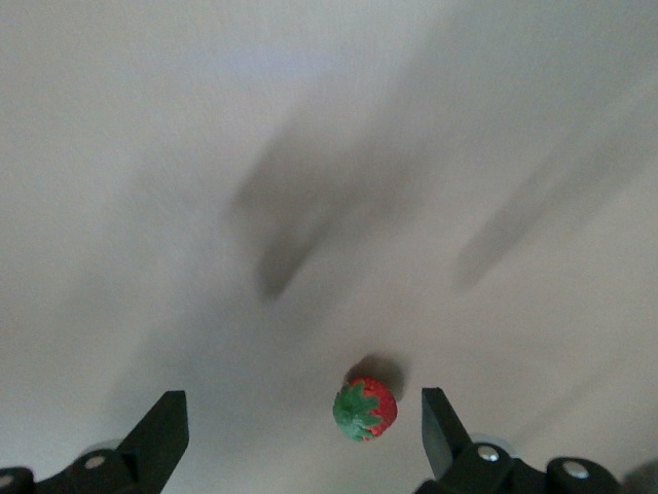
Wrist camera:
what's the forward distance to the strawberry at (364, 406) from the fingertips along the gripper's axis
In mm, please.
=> Around 38 millimeters to go.
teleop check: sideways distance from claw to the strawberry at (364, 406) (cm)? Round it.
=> It's 3 centimeters to the right.
